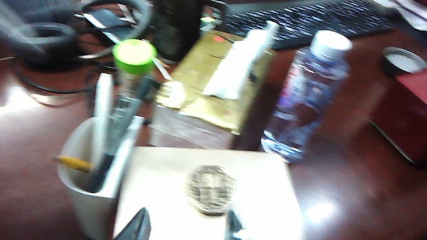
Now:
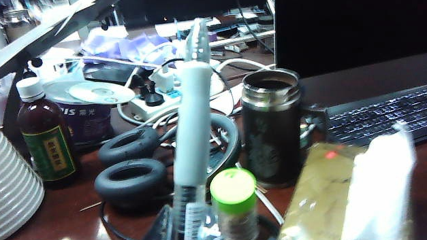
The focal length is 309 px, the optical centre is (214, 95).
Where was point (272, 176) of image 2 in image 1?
[173, 54]
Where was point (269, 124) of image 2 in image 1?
[175, 7]
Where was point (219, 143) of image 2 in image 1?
[131, 22]
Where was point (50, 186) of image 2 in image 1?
out of view
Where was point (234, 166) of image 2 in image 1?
[140, 39]
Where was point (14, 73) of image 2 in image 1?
out of view
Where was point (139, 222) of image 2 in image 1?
[48, 76]
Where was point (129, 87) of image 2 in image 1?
out of view
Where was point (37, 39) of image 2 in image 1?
out of view
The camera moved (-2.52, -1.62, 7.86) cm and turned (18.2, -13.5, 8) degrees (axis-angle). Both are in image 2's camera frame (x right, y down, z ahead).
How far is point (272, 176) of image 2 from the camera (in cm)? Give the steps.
Match in image 1: (173, 54)
Lens distortion: small
With the camera's turn undone = (173, 54) rotated by (-18.2, 13.5, -8) degrees = (248, 154)
Shift in x = 248 - 272 = -24 px
Pixels from centre = 248 - 214 = 34 px
Depth = (focal length × move right - pixels from centre × move ahead) / shift = (309 × (-2.52) - 34 × 7.86) / (-24) = (-778.68 - 267.24) / (-24) = -1045.92 / (-24) = 43.6 cm
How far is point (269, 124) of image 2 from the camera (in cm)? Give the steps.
Match in image 1: (175, 7)
Lens distortion: small
With the camera's turn undone = (175, 7) rotated by (-18.2, 13.5, -8) degrees = (244, 109)
Shift in x = 244 - 269 = -25 px
Pixels from centre = 244 - 214 = 30 px
Depth = (focal length × move right - pixels from centre × move ahead) / shift = (309 × (-2.52) - 30 × 7.86) / (-25) = (-778.68 - 235.8) / (-25) = -1014.48 / (-25) = 40.6 cm
